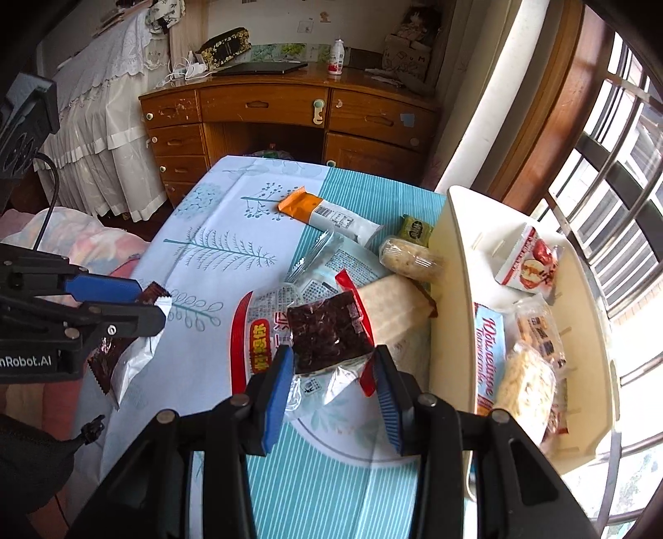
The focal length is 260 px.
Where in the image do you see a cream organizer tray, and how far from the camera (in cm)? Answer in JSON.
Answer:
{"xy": [456, 257], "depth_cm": 21.3}

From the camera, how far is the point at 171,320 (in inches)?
8.83

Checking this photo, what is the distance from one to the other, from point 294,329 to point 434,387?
0.149 metres

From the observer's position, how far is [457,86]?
46.4 centimetres

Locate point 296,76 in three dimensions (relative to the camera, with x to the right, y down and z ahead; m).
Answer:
(-0.114, -0.669, 0.603)

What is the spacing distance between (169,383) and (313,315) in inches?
6.89

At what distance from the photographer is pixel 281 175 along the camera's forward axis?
1.209 feet

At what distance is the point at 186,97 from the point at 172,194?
56.3 cm

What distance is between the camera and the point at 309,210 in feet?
0.993

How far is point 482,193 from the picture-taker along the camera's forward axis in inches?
22.71

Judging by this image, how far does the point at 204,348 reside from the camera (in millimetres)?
215

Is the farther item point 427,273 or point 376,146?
point 376,146

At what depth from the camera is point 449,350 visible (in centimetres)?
18.8

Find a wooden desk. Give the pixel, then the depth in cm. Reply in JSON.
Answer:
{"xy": [290, 112], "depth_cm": 67.8}

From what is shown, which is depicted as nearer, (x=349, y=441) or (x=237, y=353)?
(x=237, y=353)

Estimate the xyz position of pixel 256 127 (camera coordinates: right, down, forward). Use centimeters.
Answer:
(-38.9, -80.4, 107.3)

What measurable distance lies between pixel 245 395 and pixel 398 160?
85.6cm

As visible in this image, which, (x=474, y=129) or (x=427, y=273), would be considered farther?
(x=474, y=129)

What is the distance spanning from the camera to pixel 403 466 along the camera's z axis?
0.176 m
